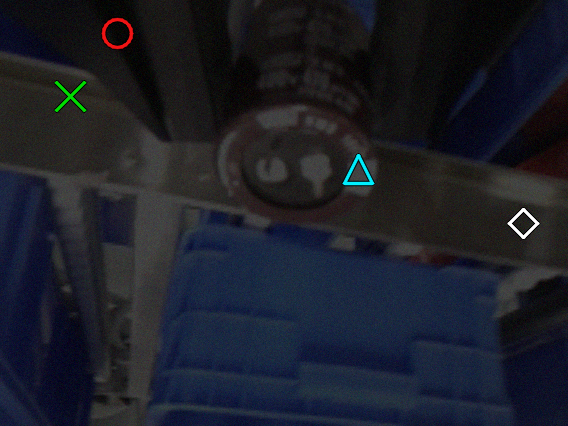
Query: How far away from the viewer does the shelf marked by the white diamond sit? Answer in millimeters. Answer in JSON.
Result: {"value_mm": 534}
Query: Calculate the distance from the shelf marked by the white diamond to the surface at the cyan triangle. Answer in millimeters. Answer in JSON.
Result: {"value_mm": 475}
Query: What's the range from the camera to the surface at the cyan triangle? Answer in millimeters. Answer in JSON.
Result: {"value_mm": 107}
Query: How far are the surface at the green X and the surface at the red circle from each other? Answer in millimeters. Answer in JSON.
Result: {"value_mm": 429}
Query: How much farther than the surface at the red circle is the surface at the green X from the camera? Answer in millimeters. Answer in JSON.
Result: {"value_mm": 397}
